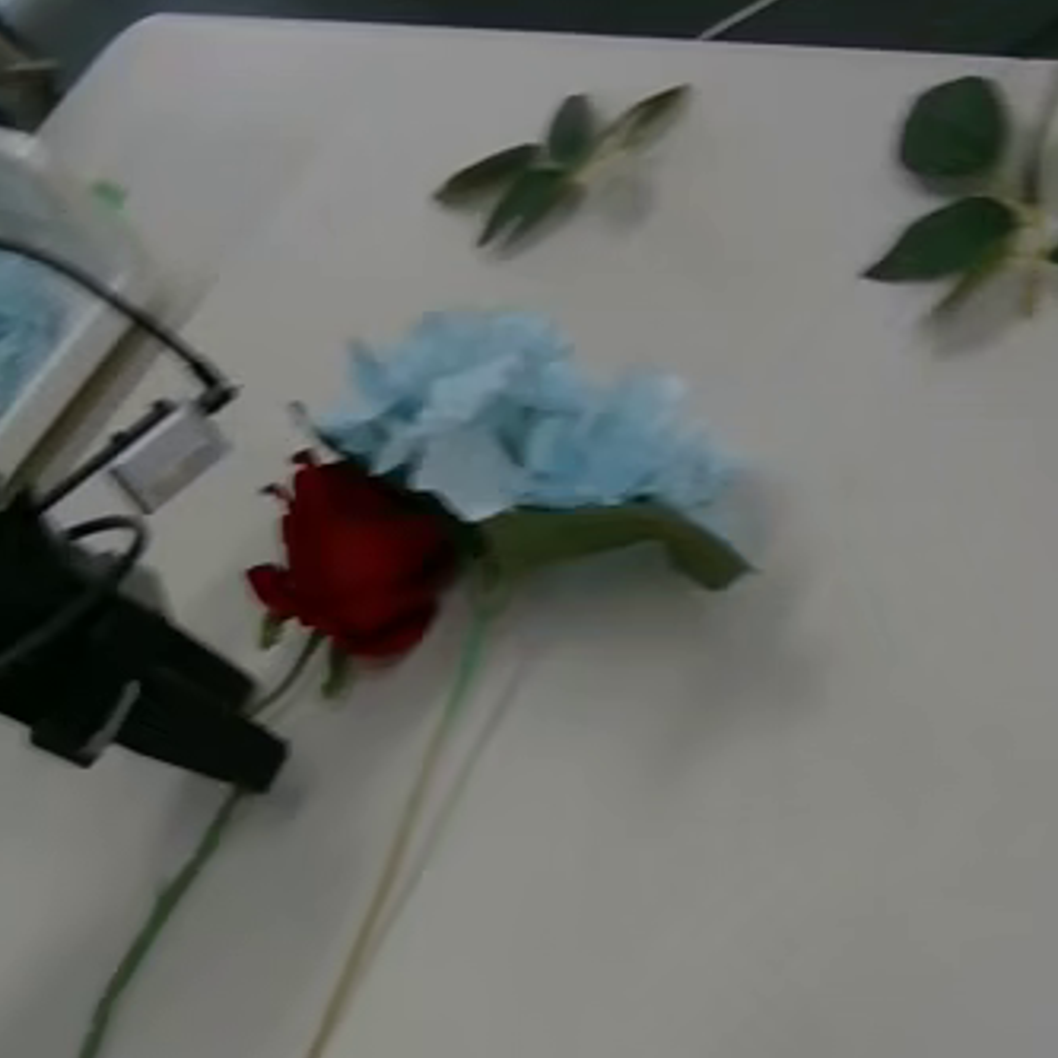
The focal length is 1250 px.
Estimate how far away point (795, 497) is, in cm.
45.4
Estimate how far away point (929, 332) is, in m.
0.46
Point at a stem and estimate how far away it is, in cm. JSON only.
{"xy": [471, 656], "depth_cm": 50.0}
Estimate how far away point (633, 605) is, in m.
0.47
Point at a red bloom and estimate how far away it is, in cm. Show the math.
Position in the image: (360, 563)
Endpoints: (284, 526), (436, 605)
Apparent span = sqrt((436 - 284)^2 + (605 - 526)^2) = 171 px
Real span ≈ 6.8 cm
Distance = focal length * real span / apparent span = 1250 * 6.8 / 171 = 49.7 cm
